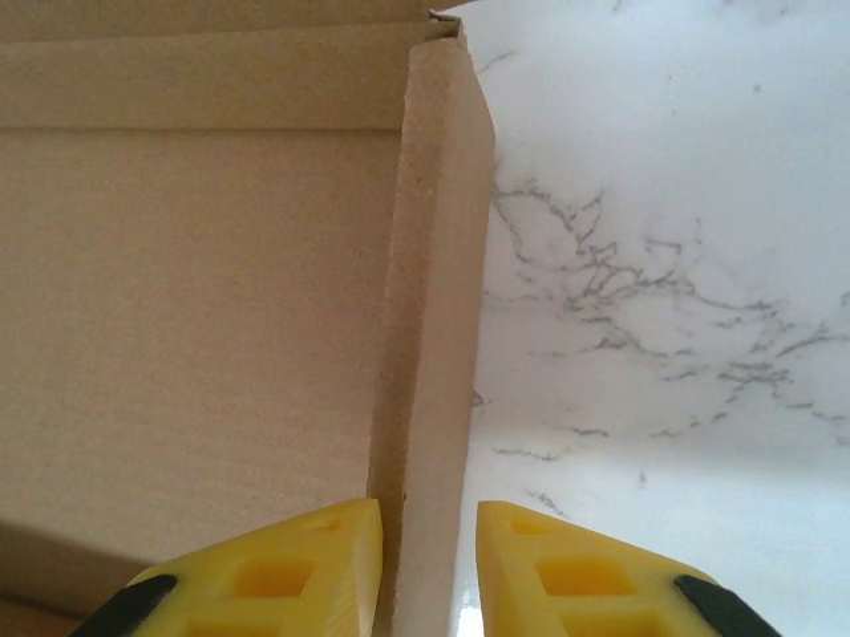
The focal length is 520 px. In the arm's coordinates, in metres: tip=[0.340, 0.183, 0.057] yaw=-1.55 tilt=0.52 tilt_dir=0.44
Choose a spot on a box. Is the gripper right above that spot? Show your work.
Box: at (246, 185)
Where the gripper would land: (434, 515)
Offset right in the image ~ -0.063 m
Offset up in the image ~ 0.078 m
Image right, in the arm's axes = (cos(yaw), sin(yaw)) = (cos(-1.55), sin(-1.55)) = (0.021, -1.000)
Image up, in the arm's axes = (-sin(yaw), cos(yaw)) = (1.000, 0.021)
Move = offset right * image right + offset up * image up = -0.063 * (0.021, -1.000) + 0.078 * (1.000, 0.021) = (0.077, 0.065) m
Goal = tip + move = (0.340, 0.183) + (0.077, 0.065) = (0.417, 0.248) m
Length of the move = sqrt(0.077**2 + 0.065**2) = 0.101 m
Lined up (within 0.02 m)? 0.101 >= 0.02, so no
